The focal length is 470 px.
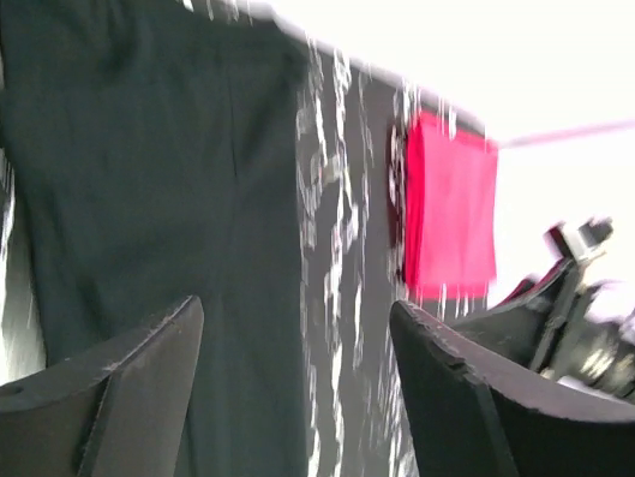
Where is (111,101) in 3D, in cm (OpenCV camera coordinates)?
(-14.4, -9.5, 32.1)

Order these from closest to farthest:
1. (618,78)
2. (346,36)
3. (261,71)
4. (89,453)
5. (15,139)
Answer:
(89,453)
(15,139)
(261,71)
(346,36)
(618,78)

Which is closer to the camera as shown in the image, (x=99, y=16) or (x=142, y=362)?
(x=142, y=362)

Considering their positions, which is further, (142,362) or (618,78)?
(618,78)

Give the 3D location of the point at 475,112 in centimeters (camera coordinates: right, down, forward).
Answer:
(24.1, -19.2, 72.2)

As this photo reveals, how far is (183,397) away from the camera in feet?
0.415

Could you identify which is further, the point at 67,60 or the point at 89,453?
the point at 67,60

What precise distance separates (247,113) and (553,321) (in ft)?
0.988

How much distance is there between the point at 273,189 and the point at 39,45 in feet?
0.701

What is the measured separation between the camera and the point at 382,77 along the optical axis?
0.576m

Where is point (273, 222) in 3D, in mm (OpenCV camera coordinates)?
(-42, -14, 436)

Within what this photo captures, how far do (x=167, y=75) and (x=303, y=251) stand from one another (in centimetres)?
20.3

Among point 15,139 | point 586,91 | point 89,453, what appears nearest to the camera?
point 89,453

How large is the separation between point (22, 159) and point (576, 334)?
0.405m

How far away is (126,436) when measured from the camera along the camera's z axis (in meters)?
0.085

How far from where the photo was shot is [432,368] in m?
0.106

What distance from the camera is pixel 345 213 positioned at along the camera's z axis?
0.515 m

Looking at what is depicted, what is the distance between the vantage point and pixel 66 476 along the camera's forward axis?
0.064 meters

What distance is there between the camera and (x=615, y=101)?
2.166ft

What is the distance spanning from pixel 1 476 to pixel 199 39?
37.8cm

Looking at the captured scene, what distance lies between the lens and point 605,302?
36.5 cm

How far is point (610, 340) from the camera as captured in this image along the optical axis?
1.178ft

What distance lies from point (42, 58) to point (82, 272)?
13.8 centimetres
